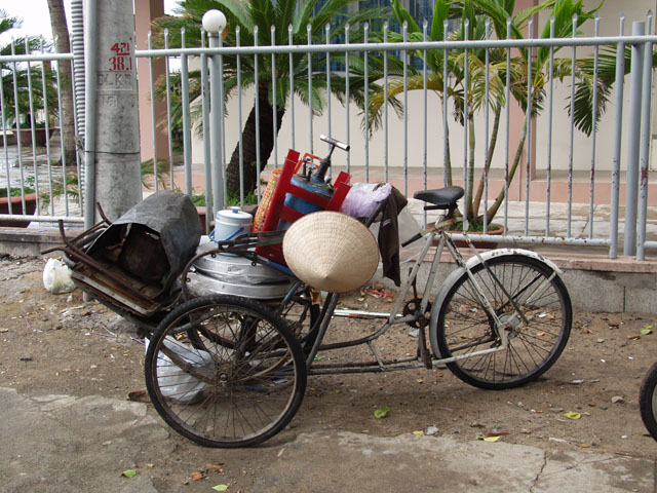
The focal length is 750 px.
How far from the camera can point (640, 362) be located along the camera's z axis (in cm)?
459

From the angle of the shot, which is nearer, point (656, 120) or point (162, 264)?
point (162, 264)

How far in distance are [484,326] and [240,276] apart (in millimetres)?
2222

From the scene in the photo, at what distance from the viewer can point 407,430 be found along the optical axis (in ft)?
12.3

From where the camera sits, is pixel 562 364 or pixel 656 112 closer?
pixel 562 364

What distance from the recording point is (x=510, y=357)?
15.0 feet

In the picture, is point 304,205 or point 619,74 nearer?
point 304,205

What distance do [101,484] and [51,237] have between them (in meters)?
3.86

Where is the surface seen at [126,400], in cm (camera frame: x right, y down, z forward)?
(-112, 85, 418)

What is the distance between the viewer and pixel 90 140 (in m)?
5.18

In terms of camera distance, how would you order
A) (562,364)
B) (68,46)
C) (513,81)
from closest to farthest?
(562,364) < (513,81) < (68,46)

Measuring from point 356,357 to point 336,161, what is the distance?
7774 millimetres

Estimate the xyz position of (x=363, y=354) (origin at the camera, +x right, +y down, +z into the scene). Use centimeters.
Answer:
(23, 70, 486)

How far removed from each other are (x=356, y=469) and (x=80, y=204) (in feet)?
14.2

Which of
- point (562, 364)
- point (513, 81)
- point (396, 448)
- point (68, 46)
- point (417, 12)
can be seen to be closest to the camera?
point (396, 448)

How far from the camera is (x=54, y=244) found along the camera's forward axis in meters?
6.77

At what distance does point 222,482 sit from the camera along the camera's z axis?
332 cm

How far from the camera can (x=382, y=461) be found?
3.39m

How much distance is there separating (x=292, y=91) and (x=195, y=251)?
7.35 feet

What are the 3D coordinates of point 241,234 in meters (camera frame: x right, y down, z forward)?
(-0.43, -0.06, 3.71)

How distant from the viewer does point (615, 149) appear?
5.12 metres

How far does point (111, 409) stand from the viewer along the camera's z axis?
4.03 meters

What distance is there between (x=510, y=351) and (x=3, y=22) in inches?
509
